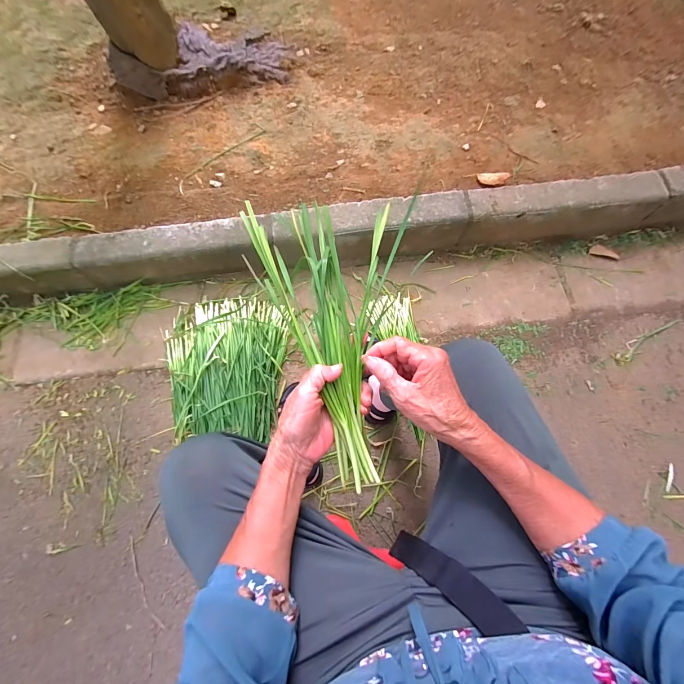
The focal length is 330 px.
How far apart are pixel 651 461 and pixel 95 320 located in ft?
4.64

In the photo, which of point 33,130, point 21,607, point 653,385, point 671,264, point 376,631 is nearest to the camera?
point 376,631

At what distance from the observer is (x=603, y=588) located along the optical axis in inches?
10.16

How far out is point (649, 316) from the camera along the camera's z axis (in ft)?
2.87

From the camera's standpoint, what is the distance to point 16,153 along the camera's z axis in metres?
1.03

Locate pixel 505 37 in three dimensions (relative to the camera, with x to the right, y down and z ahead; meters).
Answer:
(0.592, -1.104, 1.196)

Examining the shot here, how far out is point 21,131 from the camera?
1064 mm

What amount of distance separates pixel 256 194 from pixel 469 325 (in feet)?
2.36

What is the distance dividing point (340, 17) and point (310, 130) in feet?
1.96

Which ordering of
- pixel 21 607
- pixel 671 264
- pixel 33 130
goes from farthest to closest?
pixel 33 130 → pixel 671 264 → pixel 21 607

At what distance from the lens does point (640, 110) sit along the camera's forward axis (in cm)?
107.3

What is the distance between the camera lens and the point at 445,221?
0.83 m

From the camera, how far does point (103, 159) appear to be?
1008 mm

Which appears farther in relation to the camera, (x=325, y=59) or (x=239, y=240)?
(x=325, y=59)

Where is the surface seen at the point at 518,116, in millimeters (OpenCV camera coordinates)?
(573, -734, 1073)

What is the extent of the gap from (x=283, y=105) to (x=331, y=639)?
1.35 meters

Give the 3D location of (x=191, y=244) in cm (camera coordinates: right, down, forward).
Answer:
(-37.8, -24.4, 83.0)

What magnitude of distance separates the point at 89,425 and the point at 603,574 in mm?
997

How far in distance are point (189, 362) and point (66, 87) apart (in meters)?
1.07

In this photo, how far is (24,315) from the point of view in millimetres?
912

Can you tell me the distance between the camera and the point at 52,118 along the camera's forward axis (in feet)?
3.49

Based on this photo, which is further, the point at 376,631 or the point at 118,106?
the point at 118,106
